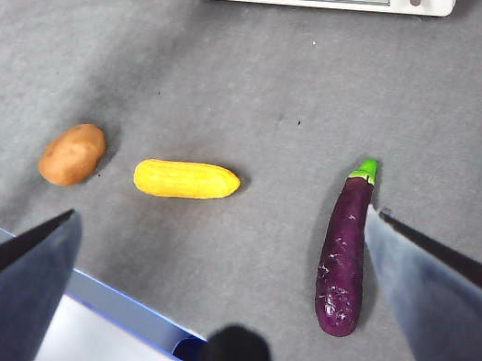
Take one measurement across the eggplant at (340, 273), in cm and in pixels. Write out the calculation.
True size ≈ 15.1 cm
Edges: (334, 335), (352, 171)
Size in pixels = √((352 - 334)² + (335 - 171)²) = 165 px
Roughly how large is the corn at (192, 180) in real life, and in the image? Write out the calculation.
True size ≈ 12.6 cm
Edges: (134, 175), (239, 184)
Size in pixels = √((239 - 134)² + (184 - 175)²) = 105 px
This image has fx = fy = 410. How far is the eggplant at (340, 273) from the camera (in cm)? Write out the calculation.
Distance = focal length · true size / size in pixels = 410 · 15.1 / 165 = 37.5 cm
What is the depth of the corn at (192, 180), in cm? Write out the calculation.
Distance = focal length · true size / size in pixels = 410 · 12.6 / 105 = 49.2 cm
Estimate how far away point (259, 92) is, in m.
0.524
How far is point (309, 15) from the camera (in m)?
0.547
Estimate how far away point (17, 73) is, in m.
0.727
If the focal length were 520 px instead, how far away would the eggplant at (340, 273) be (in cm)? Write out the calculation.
Distance = focal length · true size / size in pixels = 520 · 15.1 / 165 = 47.6 cm
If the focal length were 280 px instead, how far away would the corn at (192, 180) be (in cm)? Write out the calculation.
Distance = focal length · true size / size in pixels = 280 · 12.6 / 105 = 33.6 cm
